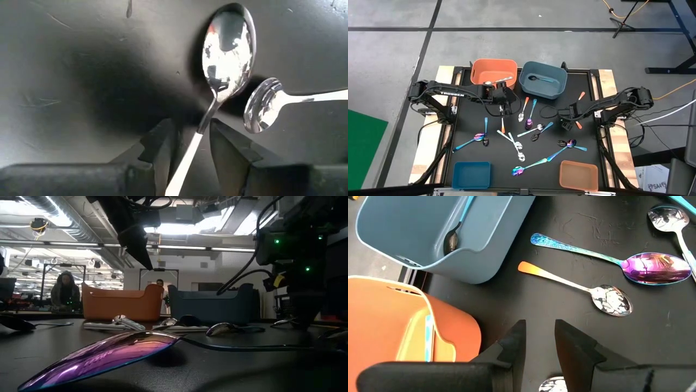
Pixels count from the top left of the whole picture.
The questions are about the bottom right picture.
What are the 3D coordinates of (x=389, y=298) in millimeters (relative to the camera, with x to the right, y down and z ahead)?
(-200, 4, 259)

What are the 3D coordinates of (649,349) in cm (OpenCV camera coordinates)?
(14.8, 6.4, 20.6)

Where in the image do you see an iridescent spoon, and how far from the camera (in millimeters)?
[652, 269], 202 millimeters

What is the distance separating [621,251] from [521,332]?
22.2 centimetres

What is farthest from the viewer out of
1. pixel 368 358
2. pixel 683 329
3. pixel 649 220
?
pixel 368 358

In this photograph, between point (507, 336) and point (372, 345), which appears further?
point (372, 345)

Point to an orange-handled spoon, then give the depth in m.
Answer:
(573, 286), 0.244 m

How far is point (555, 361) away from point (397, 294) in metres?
0.240

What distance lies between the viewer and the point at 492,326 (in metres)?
0.274

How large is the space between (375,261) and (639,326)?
1.731ft

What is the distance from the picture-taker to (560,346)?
9.1 centimetres

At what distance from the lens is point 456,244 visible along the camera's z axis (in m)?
0.327

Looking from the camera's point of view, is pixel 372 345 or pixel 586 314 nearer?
pixel 586 314

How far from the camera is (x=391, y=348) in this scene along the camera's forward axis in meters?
0.299

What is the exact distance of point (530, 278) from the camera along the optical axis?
0.273 metres

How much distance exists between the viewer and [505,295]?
280 millimetres

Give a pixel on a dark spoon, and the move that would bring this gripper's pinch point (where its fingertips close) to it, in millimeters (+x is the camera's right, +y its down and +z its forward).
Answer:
[452,239], offset (-143, -123, 215)

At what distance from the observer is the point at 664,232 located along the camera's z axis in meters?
0.230

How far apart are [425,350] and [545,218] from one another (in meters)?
0.295

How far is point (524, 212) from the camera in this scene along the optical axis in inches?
10.63
